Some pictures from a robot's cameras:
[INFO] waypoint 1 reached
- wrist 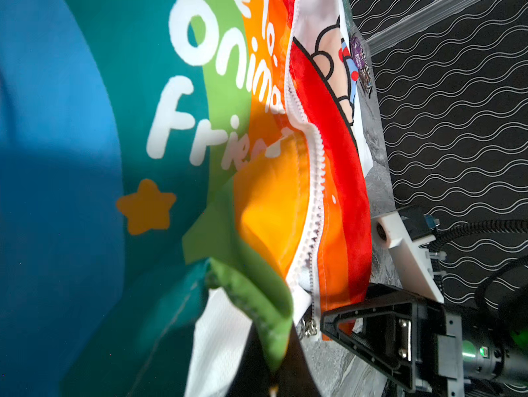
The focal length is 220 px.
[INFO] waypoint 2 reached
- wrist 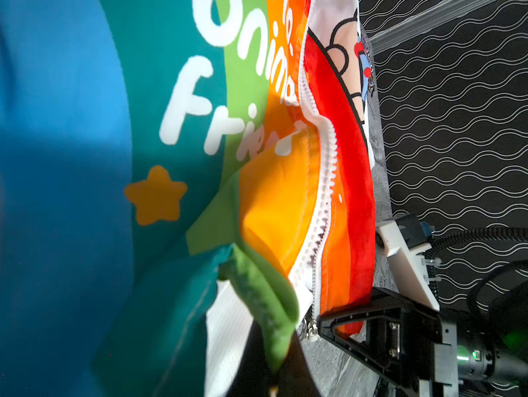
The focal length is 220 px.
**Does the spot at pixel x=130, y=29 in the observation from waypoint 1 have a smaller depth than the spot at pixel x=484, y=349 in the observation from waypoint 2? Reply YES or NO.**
YES.

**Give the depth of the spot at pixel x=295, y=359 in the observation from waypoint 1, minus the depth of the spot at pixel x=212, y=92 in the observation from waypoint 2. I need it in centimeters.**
-3.3 centimetres.

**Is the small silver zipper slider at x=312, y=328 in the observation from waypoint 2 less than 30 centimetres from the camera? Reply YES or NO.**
YES.

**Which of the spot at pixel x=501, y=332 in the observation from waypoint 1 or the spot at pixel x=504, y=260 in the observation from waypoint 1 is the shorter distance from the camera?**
The spot at pixel x=501, y=332 in the observation from waypoint 1.

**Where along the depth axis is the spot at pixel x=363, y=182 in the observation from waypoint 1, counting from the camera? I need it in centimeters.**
21.0 centimetres.

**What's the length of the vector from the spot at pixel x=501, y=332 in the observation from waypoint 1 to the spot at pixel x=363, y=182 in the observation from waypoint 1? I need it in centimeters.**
17.1 centimetres.

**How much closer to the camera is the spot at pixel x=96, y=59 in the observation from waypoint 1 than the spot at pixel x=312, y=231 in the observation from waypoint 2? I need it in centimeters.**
2.6 centimetres.

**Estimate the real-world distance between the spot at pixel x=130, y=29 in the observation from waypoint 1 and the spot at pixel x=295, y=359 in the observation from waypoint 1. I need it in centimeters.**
12.1 centimetres.

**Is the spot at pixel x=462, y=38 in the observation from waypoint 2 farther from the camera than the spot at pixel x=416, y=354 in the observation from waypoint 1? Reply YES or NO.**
YES.

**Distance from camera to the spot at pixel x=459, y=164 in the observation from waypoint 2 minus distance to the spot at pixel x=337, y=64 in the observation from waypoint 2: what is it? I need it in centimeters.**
35.7 centimetres.

